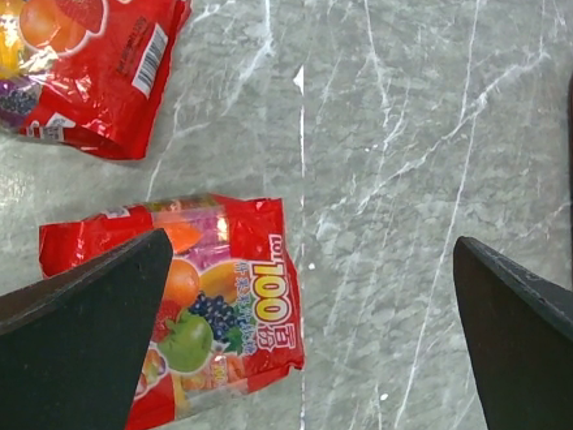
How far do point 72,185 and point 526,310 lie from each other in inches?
12.94

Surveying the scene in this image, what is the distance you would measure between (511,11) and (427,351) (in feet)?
1.346

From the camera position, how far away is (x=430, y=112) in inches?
20.09

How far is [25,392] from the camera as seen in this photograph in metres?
0.087

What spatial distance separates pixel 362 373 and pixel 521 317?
0.386 meters

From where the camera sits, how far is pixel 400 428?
0.477m

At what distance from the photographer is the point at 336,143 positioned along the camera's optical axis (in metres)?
0.456

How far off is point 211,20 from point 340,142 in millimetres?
151

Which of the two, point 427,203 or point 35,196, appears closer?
point 35,196

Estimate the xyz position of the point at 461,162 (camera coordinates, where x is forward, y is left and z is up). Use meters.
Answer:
(0.528, -0.187, 0.056)

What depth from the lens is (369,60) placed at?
0.477 meters

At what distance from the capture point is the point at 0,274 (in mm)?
337

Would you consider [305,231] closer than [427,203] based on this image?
Yes

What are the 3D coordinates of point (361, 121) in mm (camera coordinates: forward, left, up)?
(470, -71, 87)

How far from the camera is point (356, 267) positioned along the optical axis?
461 millimetres

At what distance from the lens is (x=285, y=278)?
0.366 m

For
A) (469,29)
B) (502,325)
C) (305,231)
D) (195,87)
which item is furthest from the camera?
(469,29)

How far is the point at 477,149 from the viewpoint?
541mm

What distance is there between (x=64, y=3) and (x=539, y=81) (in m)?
0.538

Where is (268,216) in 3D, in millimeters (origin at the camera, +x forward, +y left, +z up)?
(363, 12, -1)

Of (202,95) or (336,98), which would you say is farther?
(336,98)

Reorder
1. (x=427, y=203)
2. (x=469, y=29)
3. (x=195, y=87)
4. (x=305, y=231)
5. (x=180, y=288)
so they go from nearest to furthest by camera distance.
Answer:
1. (x=180, y=288)
2. (x=195, y=87)
3. (x=305, y=231)
4. (x=427, y=203)
5. (x=469, y=29)

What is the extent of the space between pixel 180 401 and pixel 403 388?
9.39 inches
